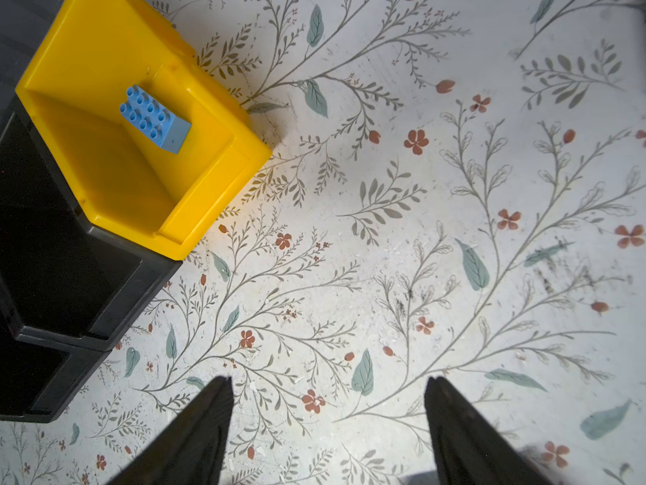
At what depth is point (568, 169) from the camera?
164 millimetres

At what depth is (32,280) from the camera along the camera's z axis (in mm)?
249

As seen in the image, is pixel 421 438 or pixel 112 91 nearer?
pixel 421 438

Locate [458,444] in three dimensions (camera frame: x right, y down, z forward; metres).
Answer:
(0.037, 0.052, 0.074)

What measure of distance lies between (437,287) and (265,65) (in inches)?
8.85

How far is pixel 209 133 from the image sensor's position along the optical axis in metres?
0.258

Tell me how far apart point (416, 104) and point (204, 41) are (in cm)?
21.2

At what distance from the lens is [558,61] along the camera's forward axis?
0.540ft

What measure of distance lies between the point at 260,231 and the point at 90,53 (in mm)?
198

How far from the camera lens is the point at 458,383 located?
18.8 centimetres

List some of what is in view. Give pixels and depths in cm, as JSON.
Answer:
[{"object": "yellow bin", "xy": [250, 154], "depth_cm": 20.2}, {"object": "flowered mat", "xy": [417, 211], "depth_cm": 19.6}]

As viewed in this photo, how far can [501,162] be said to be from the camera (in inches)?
6.96

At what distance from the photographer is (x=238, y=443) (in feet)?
0.832

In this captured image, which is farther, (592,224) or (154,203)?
(154,203)

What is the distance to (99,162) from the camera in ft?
0.747

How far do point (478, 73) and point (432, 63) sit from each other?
0.032 meters

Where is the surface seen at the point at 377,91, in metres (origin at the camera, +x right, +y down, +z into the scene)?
(0.042, -0.108, 0.205)
